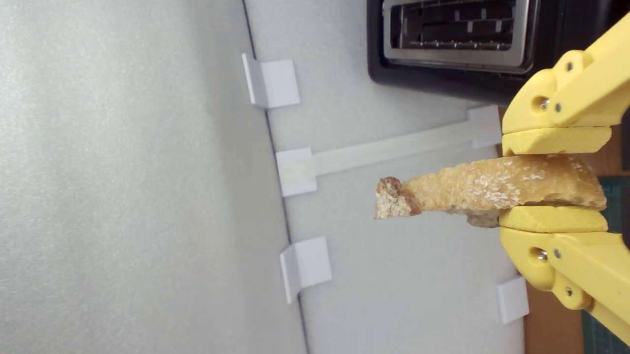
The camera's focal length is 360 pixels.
Range to the point at [279, 112]? Measure in millimetres. -> 615
Estimate how far the point at [279, 112] lies from the point at [237, 261] in the physical scene. Measure in millimetres. -> 271
How much more depth does the point at [294, 217] have than the point at [31, 91]? Measure in millimetres. -> 308
Who is nearer to the camera, the point at [171, 280] or the point at [53, 329]? -> point at [53, 329]
What distance separates the point at [225, 52] from the camera? Measure in millimetres. -> 517
Can you estimate how far the point at [225, 52] is from the point at [53, 329]? Measure in millimetres. -> 384
In this picture, how far from the camera is the point at [237, 261]? Measure in millimetres. -> 458
What's the 3D distance the point at [294, 217] to the point at [31, 91]? Measure in millimetres. -> 398
